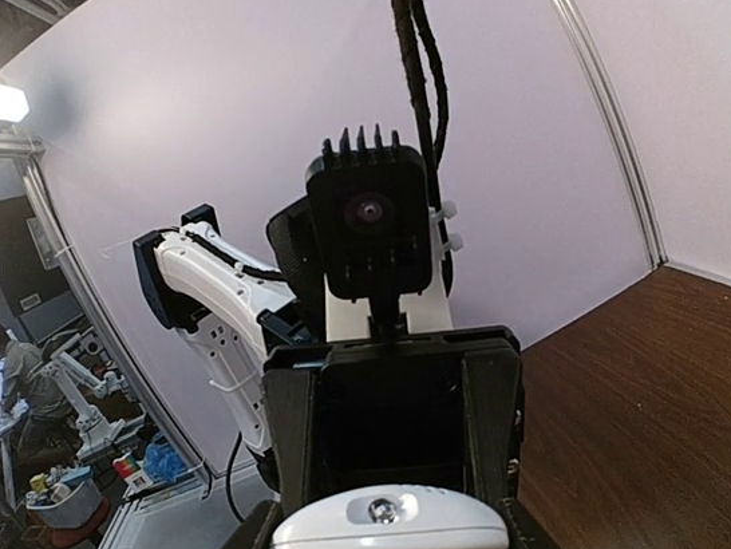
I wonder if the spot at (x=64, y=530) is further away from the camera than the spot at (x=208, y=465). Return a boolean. true
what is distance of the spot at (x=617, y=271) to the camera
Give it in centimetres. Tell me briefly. Its depth is about 82.4 centimeters.
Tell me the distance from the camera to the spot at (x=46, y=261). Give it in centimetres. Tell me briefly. Depth: 76.5 centimeters.
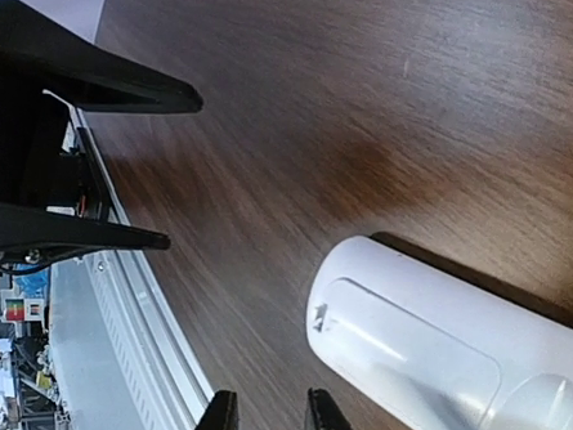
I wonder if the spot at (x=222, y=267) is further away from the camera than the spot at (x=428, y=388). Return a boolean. true
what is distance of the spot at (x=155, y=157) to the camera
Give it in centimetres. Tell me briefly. Its depth is about 31.1 centimeters.
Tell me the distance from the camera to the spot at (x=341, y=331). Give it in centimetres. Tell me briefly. Depth: 12.6 centimeters.
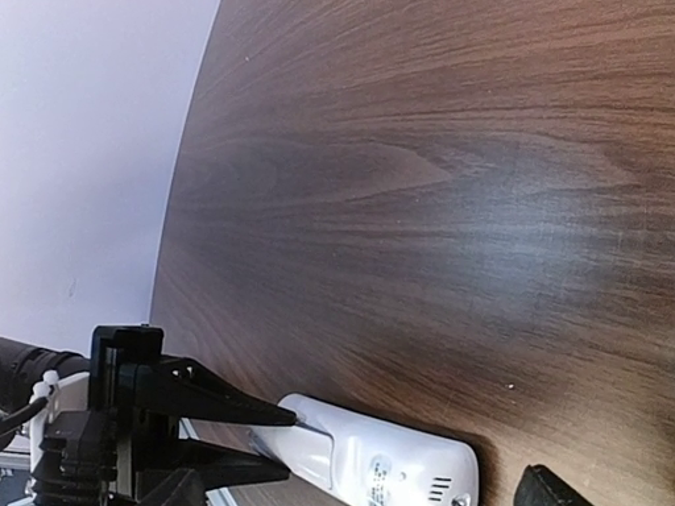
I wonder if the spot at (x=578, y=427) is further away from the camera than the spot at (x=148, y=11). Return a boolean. false
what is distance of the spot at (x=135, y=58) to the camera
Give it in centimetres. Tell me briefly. Its depth is about 69.3 centimeters.
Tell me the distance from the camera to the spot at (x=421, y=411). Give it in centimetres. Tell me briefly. Depth: 18.0 centimeters.
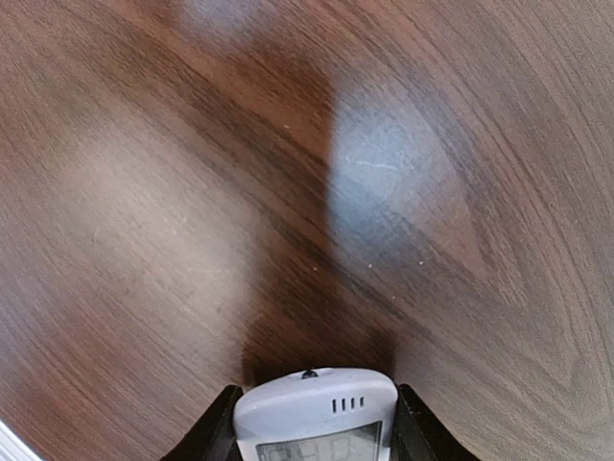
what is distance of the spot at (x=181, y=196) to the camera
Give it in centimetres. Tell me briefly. Its depth is about 8.6 centimeters.
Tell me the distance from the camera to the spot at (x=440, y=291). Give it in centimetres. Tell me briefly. Depth: 9.2 centimeters.
